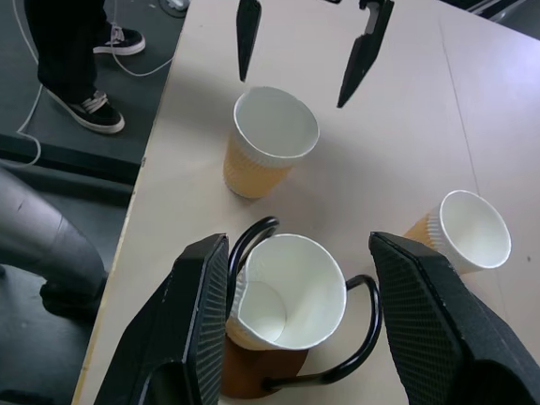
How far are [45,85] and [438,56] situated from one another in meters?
1.11

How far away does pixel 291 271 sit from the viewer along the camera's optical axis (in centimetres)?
28.3

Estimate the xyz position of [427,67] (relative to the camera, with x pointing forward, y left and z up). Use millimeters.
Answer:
(584, -246, 212)

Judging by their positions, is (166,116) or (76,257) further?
(76,257)

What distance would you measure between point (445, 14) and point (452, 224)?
520 mm

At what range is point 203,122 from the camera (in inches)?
15.30

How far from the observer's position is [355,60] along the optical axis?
269 millimetres

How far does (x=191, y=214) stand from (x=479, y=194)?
0.37 meters

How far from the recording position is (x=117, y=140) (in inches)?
48.46

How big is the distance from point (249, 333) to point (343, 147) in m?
0.28

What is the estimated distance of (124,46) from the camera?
1.34m

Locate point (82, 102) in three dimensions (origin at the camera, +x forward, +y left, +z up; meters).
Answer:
(1.153, 0.593, 0.317)

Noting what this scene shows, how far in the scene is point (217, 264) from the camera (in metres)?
0.09

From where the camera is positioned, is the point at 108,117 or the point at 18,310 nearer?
the point at 18,310

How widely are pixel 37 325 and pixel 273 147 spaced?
0.91m

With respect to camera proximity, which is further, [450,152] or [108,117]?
[108,117]

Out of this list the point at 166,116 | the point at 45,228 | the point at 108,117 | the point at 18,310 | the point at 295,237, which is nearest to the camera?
the point at 295,237

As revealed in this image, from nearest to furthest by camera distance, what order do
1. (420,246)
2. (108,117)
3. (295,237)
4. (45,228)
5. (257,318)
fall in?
(420,246) → (295,237) → (257,318) → (45,228) → (108,117)

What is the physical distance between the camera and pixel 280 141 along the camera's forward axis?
33.9cm

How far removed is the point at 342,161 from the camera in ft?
1.39

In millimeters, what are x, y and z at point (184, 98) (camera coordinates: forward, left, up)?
(394, 92, 111)

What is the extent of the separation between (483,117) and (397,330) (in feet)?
1.94

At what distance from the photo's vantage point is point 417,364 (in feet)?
0.25
